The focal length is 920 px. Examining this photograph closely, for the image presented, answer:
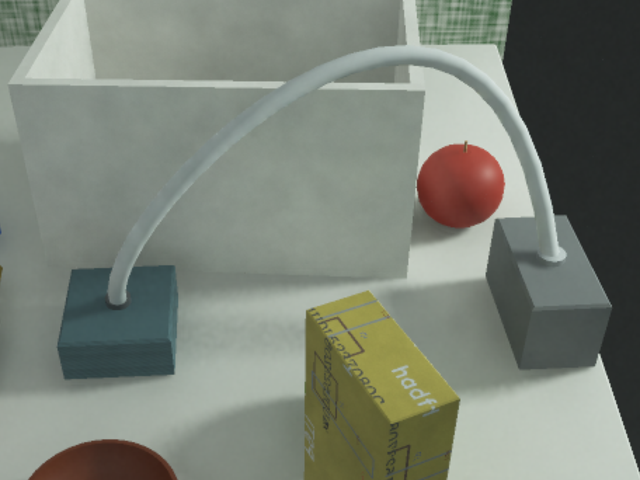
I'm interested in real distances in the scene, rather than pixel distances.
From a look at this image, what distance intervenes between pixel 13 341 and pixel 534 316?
38.5 centimetres

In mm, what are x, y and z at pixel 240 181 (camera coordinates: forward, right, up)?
(707, -61, 45)

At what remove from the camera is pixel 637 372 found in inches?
76.04

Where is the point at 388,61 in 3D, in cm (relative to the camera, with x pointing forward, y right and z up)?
(61.8, 4.4, 11.7)

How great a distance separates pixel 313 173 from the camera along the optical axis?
0.700 m

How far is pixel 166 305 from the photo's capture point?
0.672 meters

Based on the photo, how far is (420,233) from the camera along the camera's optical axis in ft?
2.652

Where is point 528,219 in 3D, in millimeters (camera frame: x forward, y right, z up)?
(723, 159, 15)

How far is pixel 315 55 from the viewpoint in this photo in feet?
2.788

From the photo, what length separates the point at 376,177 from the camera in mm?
701

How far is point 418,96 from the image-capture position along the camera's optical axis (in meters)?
0.659

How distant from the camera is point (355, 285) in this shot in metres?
0.751

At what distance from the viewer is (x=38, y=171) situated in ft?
2.318
